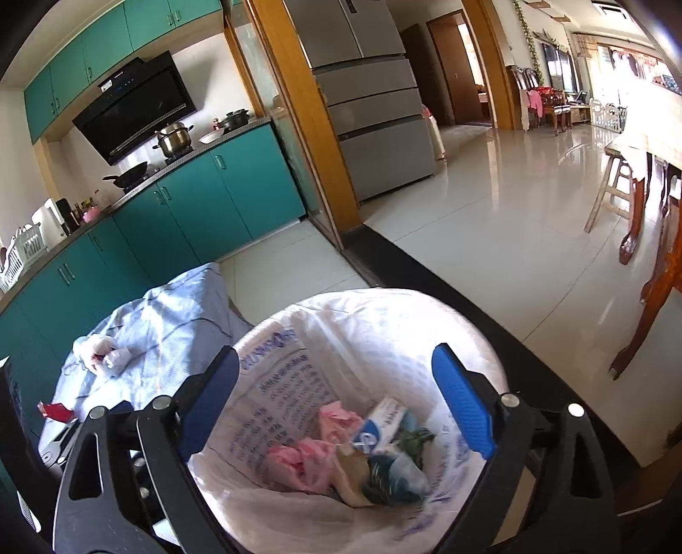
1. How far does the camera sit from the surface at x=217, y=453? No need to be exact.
185 mm
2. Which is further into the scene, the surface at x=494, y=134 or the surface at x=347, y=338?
The surface at x=494, y=134
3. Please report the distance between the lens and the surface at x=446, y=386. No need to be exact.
93 mm
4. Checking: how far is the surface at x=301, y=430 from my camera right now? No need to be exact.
302 mm
